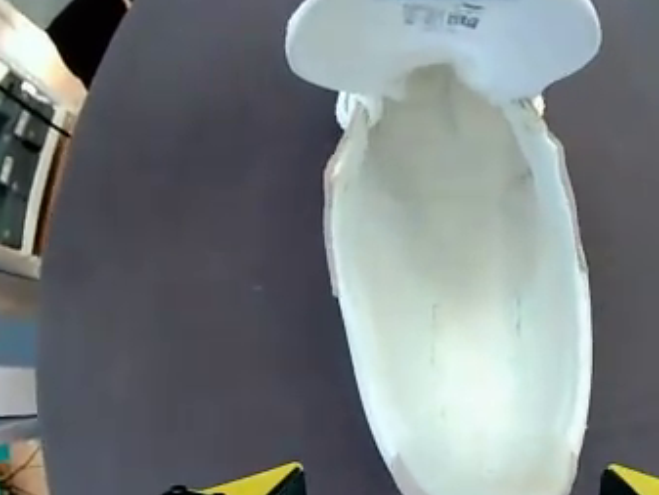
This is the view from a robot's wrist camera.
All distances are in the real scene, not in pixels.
How far apart, point to point, are the spot at (x=319, y=274) and the spot at (x=599, y=169)? Tell me briefly.
~18.0 cm
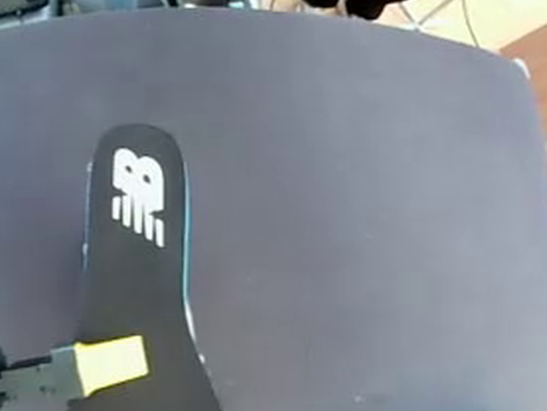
How far apart, point to point, are the spot at (x=384, y=182) and the insole at (x=156, y=354)? Tell me briefly.
~43.8 cm
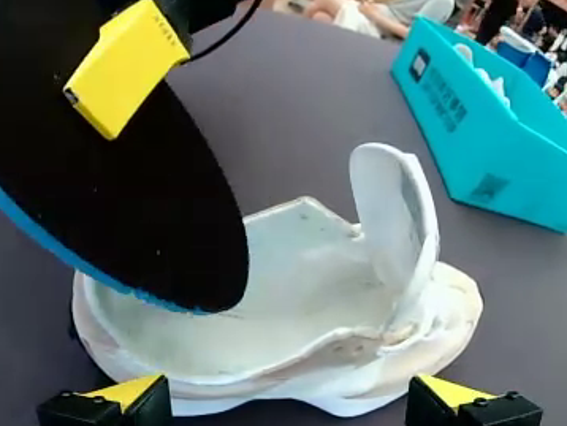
How far apart, point to point, are the white shoe at (x=301, y=312) and the spot at (x=276, y=106)? Tell me briefly.
~30.7 cm
